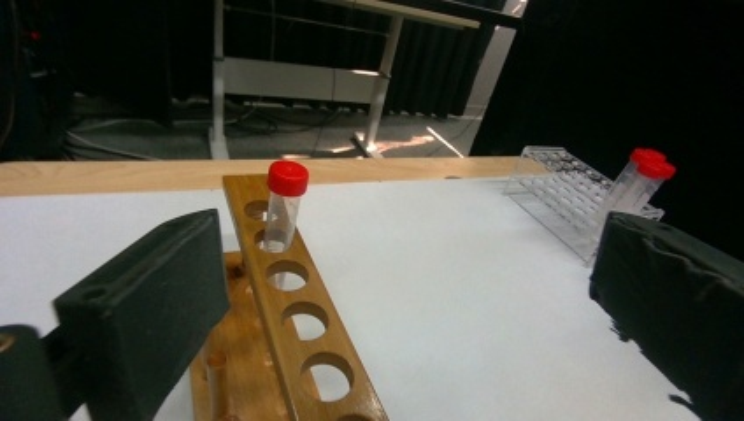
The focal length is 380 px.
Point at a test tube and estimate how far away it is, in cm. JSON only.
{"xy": [288, 172], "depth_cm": 19.6}
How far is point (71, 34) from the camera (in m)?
1.554
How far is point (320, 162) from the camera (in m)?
0.537
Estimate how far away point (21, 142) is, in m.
1.156
